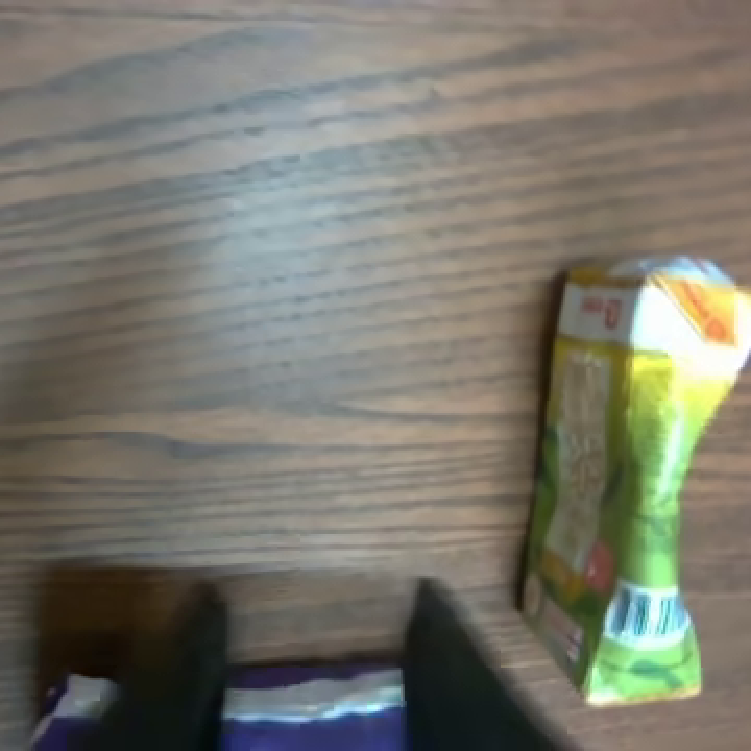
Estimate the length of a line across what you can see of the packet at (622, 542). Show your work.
True size ≈ 13.4 cm
Edges: (594, 704), (672, 258)
Apparent size = √((672 - 594)² + (704 - 258)²) = 453 px
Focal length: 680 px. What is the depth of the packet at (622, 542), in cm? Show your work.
Distance = focal length × true size / apparent size = 680 × 13.4 / 453 = 20.1 cm
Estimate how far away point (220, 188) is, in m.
0.214
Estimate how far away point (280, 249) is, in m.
0.221
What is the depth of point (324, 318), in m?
0.226
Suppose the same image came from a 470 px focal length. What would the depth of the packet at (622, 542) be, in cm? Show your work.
Distance = focal length × true size / apparent size = 470 × 13.4 / 453 = 13.9 cm
